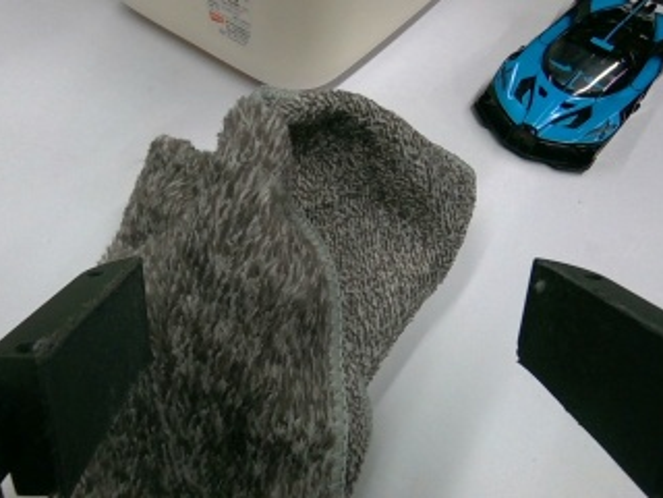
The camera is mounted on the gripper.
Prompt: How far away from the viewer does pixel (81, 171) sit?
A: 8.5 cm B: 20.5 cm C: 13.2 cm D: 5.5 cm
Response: B

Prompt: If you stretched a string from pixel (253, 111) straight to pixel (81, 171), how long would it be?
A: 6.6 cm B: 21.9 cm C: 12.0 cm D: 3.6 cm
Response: C

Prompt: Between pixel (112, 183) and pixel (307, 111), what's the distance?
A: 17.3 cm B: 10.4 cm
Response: B

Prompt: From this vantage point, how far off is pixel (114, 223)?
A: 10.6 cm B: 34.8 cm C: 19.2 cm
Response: C

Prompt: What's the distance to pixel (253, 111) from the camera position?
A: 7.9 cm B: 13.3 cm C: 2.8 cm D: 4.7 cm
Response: B

